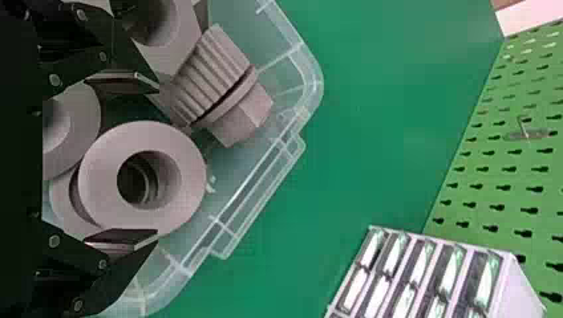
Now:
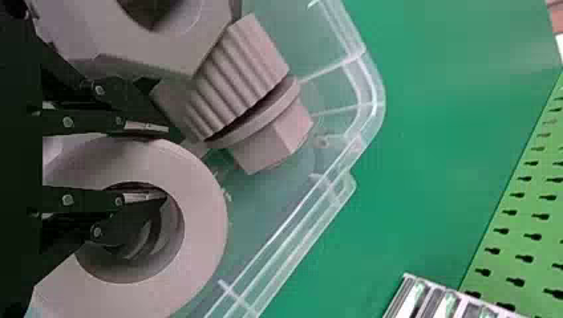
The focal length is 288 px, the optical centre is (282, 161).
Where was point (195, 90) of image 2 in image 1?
[180, 87]
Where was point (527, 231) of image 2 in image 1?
[472, 182]
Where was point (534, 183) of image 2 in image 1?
[478, 142]
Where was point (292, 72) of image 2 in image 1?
[252, 64]
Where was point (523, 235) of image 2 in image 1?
[469, 186]
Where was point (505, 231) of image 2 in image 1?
[455, 185]
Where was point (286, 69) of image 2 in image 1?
[247, 63]
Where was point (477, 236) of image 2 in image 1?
[432, 192]
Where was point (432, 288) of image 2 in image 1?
[390, 233]
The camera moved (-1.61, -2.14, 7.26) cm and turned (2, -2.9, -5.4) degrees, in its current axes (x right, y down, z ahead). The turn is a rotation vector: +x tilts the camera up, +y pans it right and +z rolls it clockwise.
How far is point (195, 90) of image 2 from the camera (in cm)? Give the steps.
Match in image 1: (180, 87)
Lens distortion: small
Corrected for the turn = (180, 87) rotated by (-2, 2.9, 5.4) degrees = (204, 90)
Shift in x = 204 - 195 = 9 px, too small to triangulate
Depth by eye: about 19.6 cm
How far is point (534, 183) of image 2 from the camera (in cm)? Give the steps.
Match in image 1: (478, 142)
Lens distortion: small
Corrected for the turn = (478, 142) rotated by (-2, 2.9, 5.4) degrees = (500, 171)
Shift in x = 500 - 534 = -34 px
Pixels from centre = 500 - 282 = 218 px
Depth = (focal length * move right - pixels from centre * move ahead) / shift = (288 * (-1.61) - 218 * 7.26) / (-34) = (-463.68 - 1582.68) / (-34) = -2046.36 / (-34) = 60.2 cm
